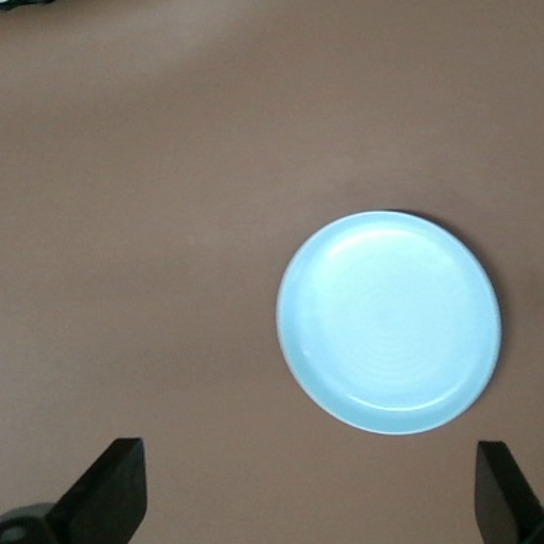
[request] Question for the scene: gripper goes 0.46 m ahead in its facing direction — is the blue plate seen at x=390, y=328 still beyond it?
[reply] no
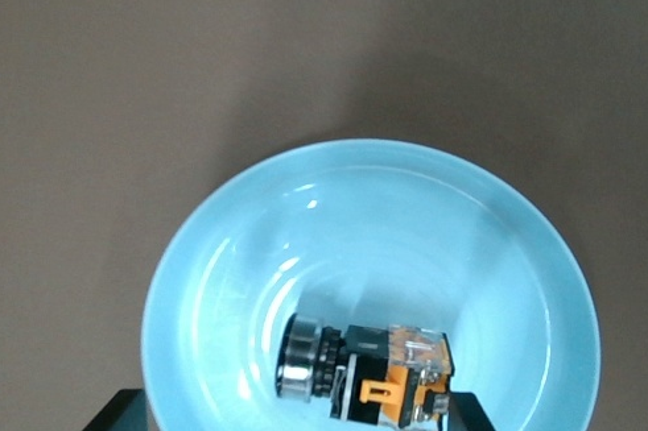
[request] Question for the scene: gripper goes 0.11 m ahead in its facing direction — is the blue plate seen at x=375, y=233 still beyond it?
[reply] no
